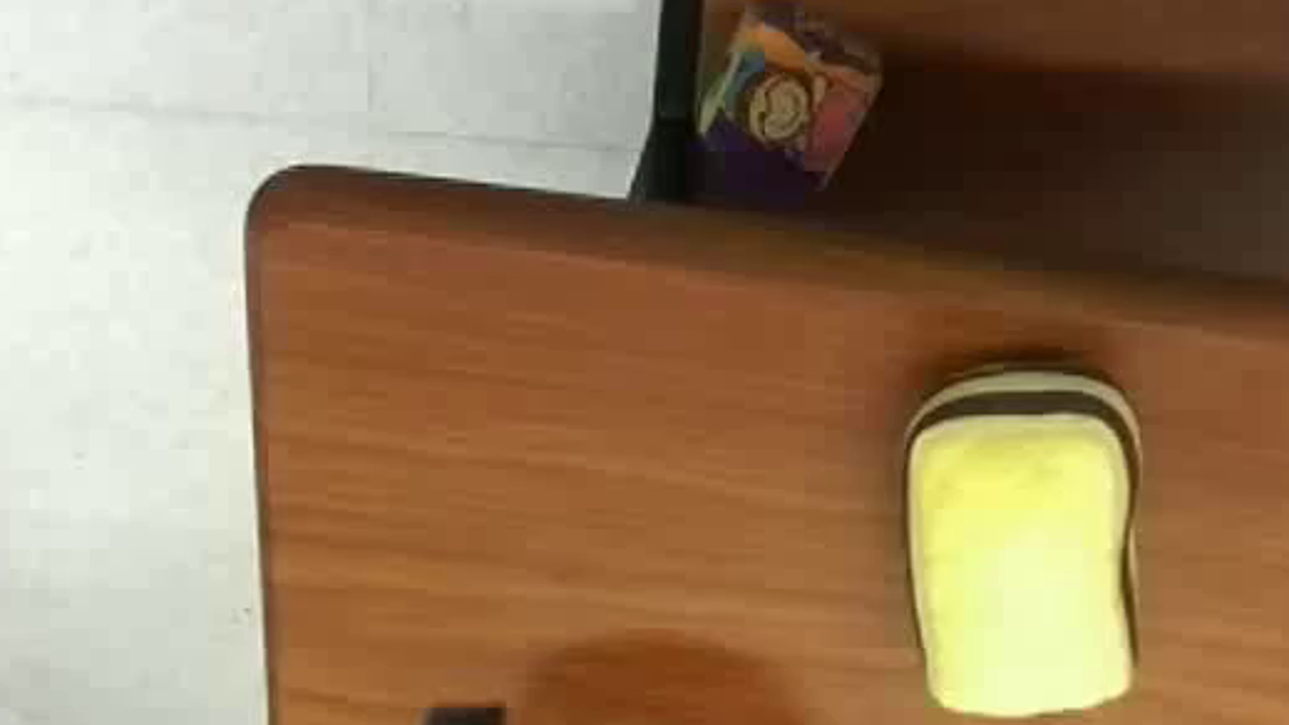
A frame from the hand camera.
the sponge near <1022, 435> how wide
5.0 cm
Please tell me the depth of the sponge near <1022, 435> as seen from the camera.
40.2 cm
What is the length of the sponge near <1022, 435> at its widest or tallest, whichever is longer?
8.1 cm
